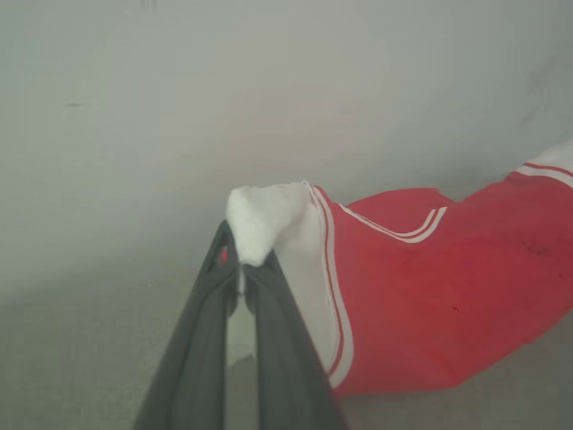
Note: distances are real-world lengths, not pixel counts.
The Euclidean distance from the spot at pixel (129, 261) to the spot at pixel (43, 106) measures ten inches.
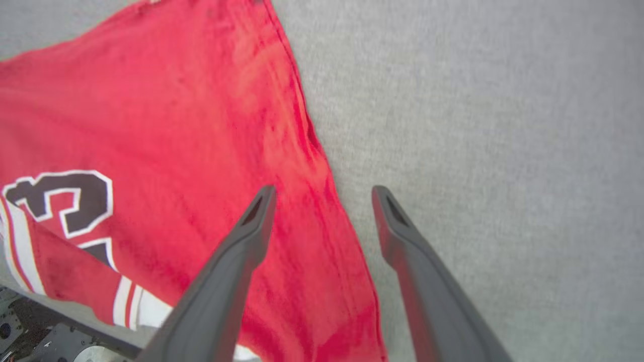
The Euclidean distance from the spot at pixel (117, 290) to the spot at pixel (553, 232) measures twelve inches.
